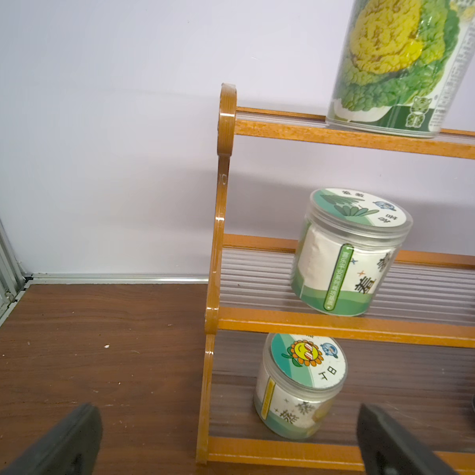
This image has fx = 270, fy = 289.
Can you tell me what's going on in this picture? A robot's gripper faces a small wooden shelf on a dark brown wooden surface, with decorated cylindrical containers on its levels and a plain pale wall behind.
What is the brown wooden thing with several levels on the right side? A small tiered shelf
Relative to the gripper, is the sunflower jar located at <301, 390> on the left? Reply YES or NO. NO
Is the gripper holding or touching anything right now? No, the gripper doesn't appear to be holding or touching anything.
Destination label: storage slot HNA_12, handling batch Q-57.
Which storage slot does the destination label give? The label gives storage slot HNA_12.
